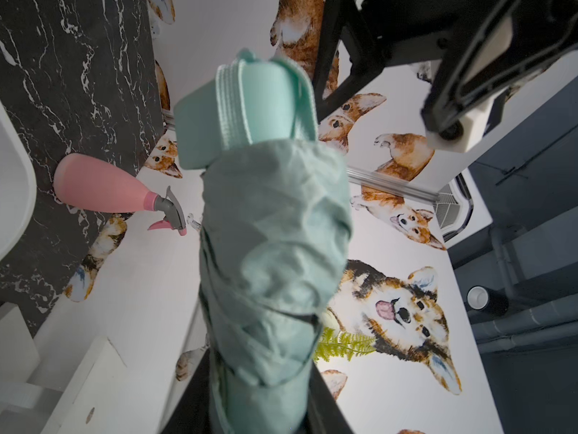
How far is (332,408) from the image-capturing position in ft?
0.204

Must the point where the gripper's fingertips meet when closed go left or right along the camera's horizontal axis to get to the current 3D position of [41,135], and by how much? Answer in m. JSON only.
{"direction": "left", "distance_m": 0.340}

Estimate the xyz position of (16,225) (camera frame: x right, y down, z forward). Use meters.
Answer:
(-0.223, 0.006, 0.170)

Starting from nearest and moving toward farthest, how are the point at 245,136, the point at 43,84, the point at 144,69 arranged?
the point at 245,136 → the point at 43,84 → the point at 144,69

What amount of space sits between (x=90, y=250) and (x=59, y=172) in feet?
0.725

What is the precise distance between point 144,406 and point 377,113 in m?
0.830

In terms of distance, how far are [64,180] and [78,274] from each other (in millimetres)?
227

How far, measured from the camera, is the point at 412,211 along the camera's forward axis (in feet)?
2.932

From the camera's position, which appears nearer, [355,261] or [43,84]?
[43,84]

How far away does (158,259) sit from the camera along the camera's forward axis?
0.537 metres

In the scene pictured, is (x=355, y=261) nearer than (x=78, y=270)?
No

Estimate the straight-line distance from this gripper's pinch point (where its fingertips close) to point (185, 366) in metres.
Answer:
0.456

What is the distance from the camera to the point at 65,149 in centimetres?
35.1

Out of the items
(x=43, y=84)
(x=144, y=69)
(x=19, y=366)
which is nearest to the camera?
(x=43, y=84)

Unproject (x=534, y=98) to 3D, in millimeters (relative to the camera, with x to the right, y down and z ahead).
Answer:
(588, -268, 679)

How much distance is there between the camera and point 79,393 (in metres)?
0.264

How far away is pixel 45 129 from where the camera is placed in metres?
0.308

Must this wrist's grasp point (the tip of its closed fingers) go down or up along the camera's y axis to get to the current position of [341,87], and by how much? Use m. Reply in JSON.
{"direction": "up", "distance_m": 0.152}

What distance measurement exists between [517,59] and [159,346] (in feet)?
1.876

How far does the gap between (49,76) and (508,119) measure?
0.993 metres

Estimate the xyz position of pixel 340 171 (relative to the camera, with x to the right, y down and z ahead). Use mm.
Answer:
(13, -11, 68)

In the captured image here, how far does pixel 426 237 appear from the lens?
85.0 centimetres

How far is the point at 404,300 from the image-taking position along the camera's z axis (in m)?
0.697

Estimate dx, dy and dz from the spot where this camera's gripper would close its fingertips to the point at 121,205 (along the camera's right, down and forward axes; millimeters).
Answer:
(-268, -69, 278)

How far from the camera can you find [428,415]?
22.18 inches
